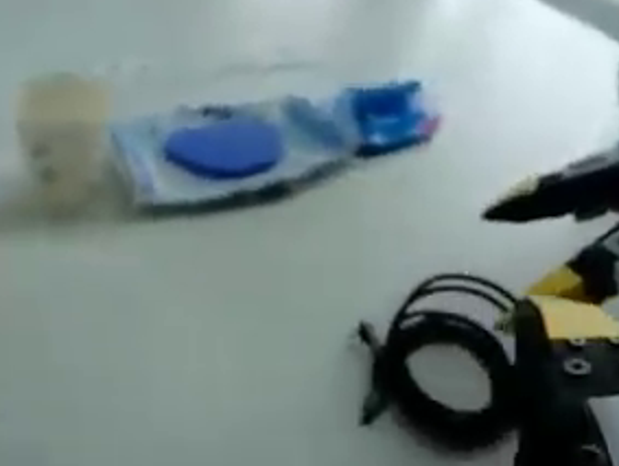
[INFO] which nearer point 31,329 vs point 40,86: point 31,329
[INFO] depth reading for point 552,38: 112 cm
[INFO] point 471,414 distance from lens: 25 cm
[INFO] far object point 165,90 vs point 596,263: point 165,90
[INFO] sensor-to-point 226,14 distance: 66 cm
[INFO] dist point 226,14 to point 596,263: 64 cm
